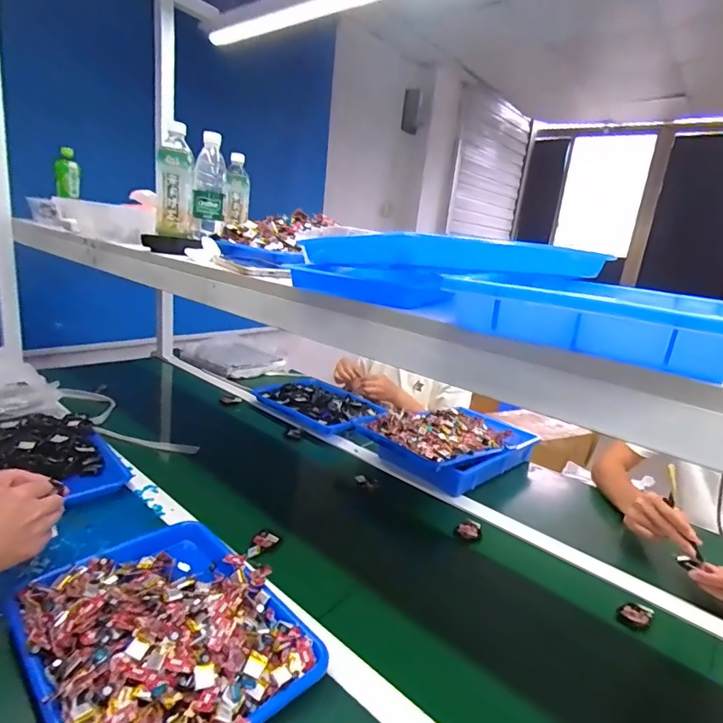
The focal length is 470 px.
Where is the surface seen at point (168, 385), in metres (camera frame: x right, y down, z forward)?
(-0.652, 0.080, 1.584)

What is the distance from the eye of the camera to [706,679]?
24.30 inches

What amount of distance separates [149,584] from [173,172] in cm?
63.1

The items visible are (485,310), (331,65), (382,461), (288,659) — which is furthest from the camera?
(331,65)

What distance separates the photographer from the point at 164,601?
543 mm

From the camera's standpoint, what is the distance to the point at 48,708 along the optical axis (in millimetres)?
425

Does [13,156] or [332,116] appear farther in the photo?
[332,116]

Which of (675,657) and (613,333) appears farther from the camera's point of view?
(675,657)

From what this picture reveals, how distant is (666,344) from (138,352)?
1960 mm

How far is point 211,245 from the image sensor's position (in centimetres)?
72.3

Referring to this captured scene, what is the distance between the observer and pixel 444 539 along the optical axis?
785mm

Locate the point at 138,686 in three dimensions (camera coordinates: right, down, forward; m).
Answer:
(-0.213, 0.310, 0.447)

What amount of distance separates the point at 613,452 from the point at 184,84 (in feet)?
5.331

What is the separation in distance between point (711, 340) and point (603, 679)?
60.4 cm

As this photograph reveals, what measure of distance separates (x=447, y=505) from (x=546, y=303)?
573mm

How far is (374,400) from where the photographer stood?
1.260 metres

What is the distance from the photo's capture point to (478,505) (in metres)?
0.896

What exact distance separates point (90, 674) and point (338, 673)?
24.7 cm

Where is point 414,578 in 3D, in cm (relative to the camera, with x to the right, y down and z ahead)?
(8.5, 34.8, 75.2)

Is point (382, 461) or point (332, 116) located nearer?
point (382, 461)

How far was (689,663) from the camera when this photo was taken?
63.3cm

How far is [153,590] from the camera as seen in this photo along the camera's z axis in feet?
1.849

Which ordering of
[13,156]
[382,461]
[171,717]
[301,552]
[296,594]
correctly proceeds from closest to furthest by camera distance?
1. [171,717]
2. [296,594]
3. [301,552]
4. [382,461]
5. [13,156]
